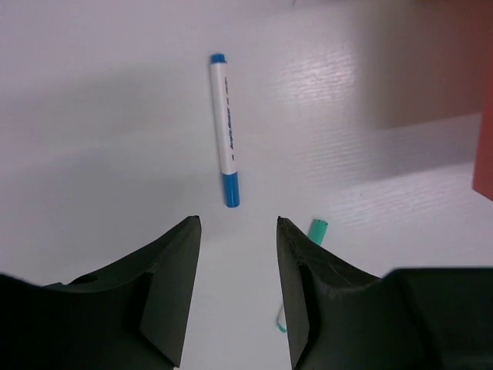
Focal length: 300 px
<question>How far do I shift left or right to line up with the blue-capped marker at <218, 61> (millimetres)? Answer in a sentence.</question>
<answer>To line the gripper up with the blue-capped marker at <218, 61>, it needs to move 15 millimetres left.</answer>
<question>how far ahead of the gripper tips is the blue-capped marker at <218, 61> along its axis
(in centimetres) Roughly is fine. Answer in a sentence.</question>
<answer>The approach-axis offset between the TCP and the blue-capped marker at <218, 61> is 14 centimetres.</answer>
